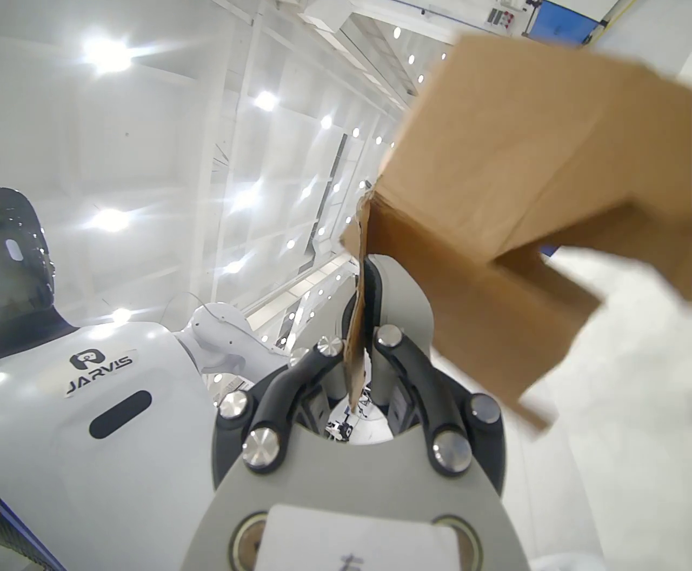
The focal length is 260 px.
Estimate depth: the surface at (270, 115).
It's roughly 155.0 in from the lens.
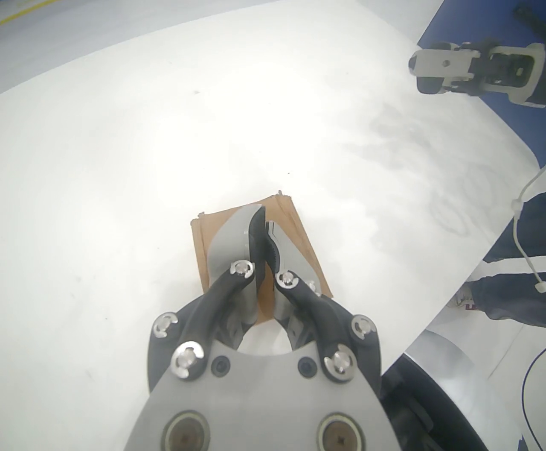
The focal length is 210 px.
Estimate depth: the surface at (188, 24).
It's roughly 13.7 in from the lens.
